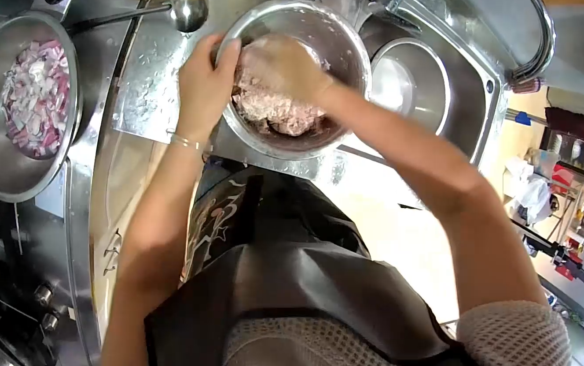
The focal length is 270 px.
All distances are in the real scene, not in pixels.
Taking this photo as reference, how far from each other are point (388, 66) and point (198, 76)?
0.526 metres

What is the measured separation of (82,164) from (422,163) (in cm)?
46.7

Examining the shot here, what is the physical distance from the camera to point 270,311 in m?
0.133

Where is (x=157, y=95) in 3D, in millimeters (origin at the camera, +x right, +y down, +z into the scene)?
(-197, -127, 347)

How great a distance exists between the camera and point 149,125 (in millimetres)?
356

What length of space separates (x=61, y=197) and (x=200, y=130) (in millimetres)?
295

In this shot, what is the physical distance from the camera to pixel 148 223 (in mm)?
251

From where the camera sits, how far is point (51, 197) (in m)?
0.318

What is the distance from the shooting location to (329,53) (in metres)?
0.387

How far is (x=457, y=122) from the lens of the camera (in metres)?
0.710

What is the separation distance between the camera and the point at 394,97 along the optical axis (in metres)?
0.635

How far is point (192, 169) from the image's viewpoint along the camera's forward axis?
28.4 centimetres

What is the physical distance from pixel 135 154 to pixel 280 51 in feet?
1.653

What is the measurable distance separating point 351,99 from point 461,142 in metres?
0.667

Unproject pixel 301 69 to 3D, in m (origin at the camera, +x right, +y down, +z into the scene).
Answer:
(0.011, -0.127, 0.285)

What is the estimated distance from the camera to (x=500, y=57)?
0.514m

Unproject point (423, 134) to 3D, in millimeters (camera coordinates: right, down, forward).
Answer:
(142, -51, 266)
